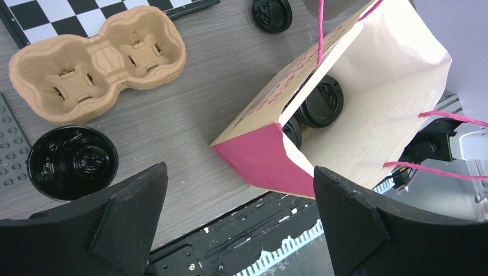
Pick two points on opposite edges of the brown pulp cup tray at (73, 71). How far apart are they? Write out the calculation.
Actual span ≈ 21.0 cm
Edge pixels: (21, 96), (181, 39)
Span in pixels = √((181 − 21)² + (96 − 39)²) = 170 px
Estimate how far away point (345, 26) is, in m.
0.259
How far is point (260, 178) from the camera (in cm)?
36.8
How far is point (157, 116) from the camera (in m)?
0.420
